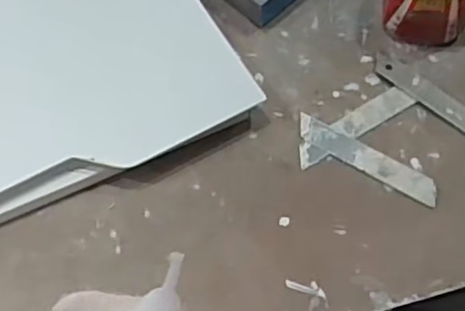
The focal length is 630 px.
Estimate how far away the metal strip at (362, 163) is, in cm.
41.2
